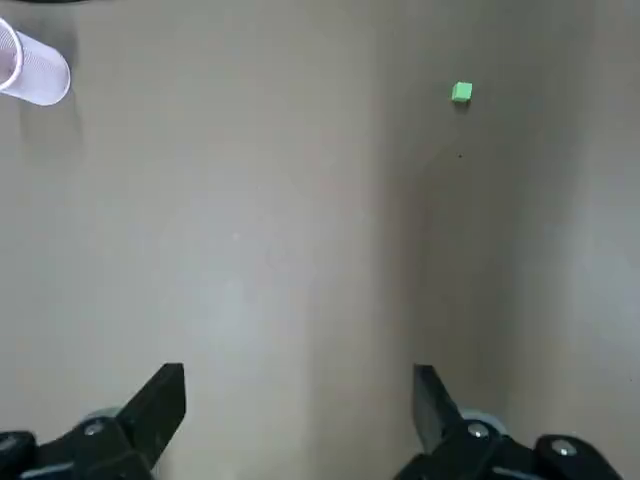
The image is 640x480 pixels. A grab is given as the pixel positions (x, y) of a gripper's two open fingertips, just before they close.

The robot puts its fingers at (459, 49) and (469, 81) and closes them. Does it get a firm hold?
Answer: No

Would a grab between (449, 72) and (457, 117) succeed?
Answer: Yes

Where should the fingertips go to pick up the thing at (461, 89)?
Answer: [[444, 94], [476, 93]]

